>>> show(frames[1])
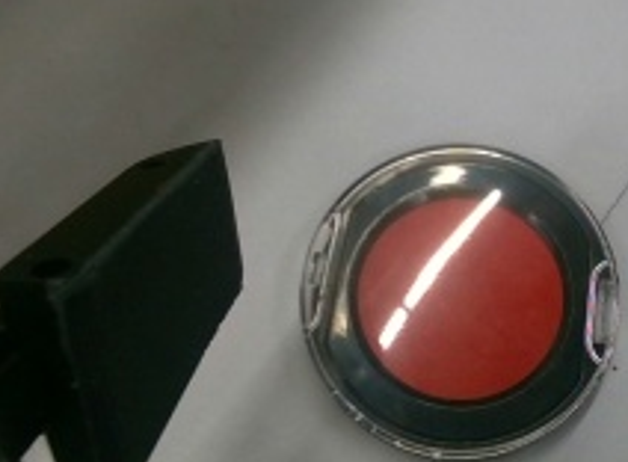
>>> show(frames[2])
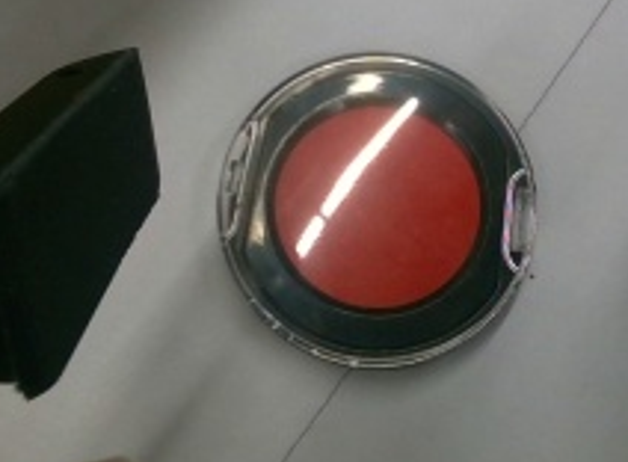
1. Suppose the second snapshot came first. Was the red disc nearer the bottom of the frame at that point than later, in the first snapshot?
no
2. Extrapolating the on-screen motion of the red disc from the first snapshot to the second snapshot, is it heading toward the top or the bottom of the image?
the top
